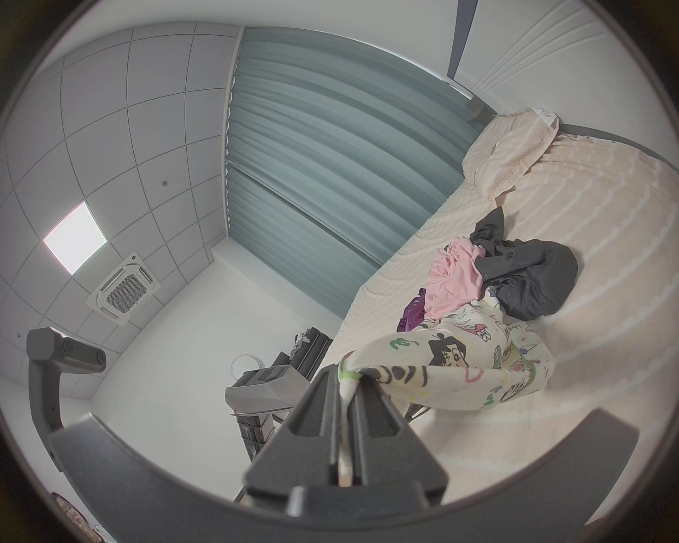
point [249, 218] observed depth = 266.1 centimetres.
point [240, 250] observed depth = 326.0 centimetres.
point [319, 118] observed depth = 132.1 centimetres.
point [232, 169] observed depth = 214.1 centimetres.
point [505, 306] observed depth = 28.7 centimetres.
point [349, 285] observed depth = 259.2 centimetres.
